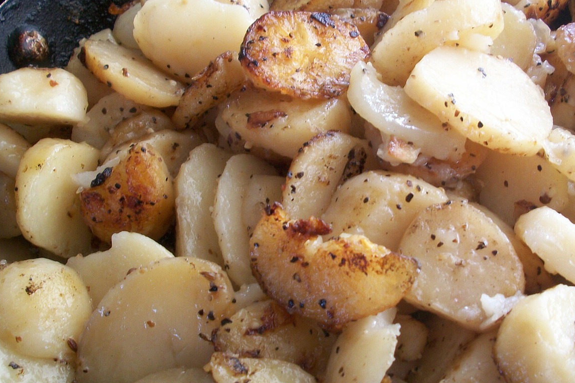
Prompt: How far away does the caramelized potato piece @ <327, 269> sit from the point where this was shot? (in mm) No need to be exact.
Response: The caramelized potato piece @ <327, 269> sits about 255 millimeters away.

Prompt: In this picture, how far from the camera is the pile of sliced potato? (in mm) No need to be exact.
Response: It's roughly 273 millimeters from the lens.

Prompt: I'd like the real length of the caramelized potato piece @ <327, 269>, please. (in mm) No need to be exact.
Response: It's about 43 millimeters long.

